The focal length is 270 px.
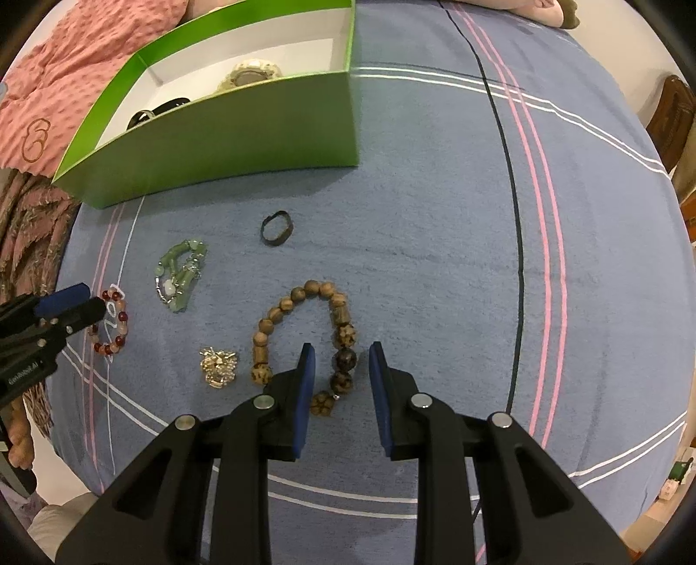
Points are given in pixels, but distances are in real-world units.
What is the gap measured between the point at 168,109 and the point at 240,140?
0.489 ft

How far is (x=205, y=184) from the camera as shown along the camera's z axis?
170mm

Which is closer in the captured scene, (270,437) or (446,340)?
(270,437)

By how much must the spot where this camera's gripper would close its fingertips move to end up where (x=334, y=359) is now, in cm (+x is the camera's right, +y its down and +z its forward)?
(-0.6, 0.2, 0.5)

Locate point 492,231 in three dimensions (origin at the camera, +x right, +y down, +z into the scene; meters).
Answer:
(0.088, -0.031, 0.139)

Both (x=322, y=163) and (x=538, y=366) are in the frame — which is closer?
(x=538, y=366)

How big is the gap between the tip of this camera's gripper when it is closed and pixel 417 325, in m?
0.040

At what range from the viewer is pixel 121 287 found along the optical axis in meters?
0.162

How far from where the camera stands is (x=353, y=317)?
0.138 m

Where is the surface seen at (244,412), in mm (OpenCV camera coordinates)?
(-30, 39, 71)

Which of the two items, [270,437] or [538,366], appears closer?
[270,437]

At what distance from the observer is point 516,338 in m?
0.125

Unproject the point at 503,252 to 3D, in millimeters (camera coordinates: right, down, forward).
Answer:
(93, -18, 136)

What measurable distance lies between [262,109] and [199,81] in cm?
21.8

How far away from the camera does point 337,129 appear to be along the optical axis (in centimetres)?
12.3

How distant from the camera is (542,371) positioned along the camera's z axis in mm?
119

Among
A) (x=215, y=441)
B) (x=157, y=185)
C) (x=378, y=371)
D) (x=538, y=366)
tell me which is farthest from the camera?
(x=157, y=185)

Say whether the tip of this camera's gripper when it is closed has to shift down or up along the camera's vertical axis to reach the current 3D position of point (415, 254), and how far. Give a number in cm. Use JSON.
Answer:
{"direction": "up", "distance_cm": 5.3}

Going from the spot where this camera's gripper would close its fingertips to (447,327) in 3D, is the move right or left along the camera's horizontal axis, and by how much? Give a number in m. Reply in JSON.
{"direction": "right", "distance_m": 0.053}

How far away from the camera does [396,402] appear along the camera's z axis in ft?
0.260

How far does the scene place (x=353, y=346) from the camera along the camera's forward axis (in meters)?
0.134

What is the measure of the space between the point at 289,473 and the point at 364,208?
160 mm

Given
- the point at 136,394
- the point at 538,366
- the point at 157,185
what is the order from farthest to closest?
1. the point at 157,185
2. the point at 136,394
3. the point at 538,366

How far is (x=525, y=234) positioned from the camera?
0.448 feet

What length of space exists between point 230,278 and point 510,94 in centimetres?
27.7

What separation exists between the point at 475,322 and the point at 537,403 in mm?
68

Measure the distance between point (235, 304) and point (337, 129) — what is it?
11.3 centimetres
